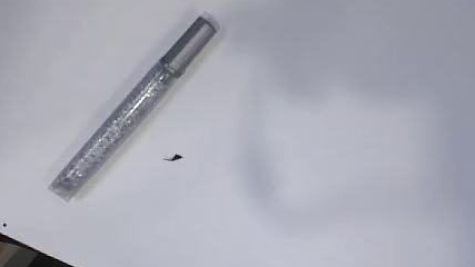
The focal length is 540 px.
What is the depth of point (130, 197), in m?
0.32
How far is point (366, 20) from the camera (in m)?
0.28
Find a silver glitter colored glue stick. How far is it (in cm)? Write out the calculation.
Position in the image: (136, 107)
Opposite edges: (59, 194), (210, 22)
Apparent span = √((210 − 59)² + (194 − 22)²) = 229 px
True span ≈ 12.9 cm
Distance from the camera = focal length × true span ÷ apparent span = 540 × 12.9 ÷ 229 = 30.4 cm
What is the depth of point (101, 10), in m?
0.30
